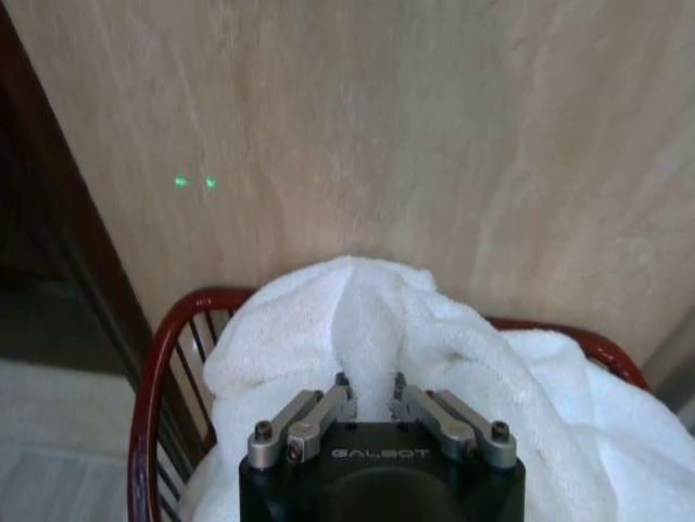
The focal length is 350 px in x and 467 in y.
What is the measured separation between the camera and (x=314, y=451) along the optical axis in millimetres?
125

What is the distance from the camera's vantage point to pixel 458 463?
12.2 centimetres

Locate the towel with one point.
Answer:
(363, 310)

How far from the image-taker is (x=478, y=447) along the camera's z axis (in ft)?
0.41
